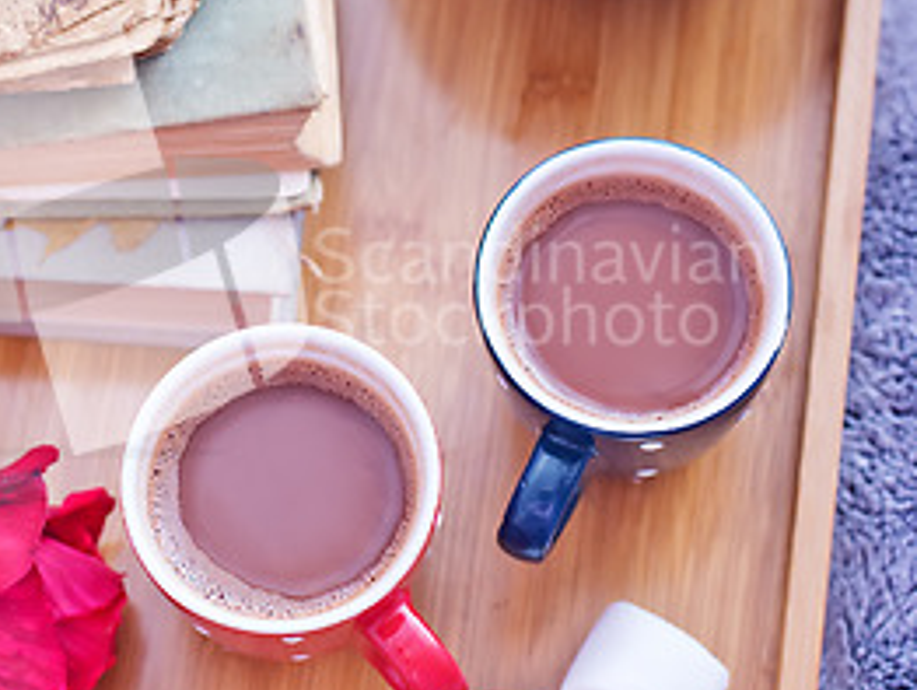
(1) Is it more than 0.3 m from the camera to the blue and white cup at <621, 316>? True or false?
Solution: true
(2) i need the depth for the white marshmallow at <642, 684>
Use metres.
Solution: It's about 0.660 m away.
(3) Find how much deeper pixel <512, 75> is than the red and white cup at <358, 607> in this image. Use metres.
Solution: Around 0.105 m, I think.
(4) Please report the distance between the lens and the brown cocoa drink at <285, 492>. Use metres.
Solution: Around 0.665 m.
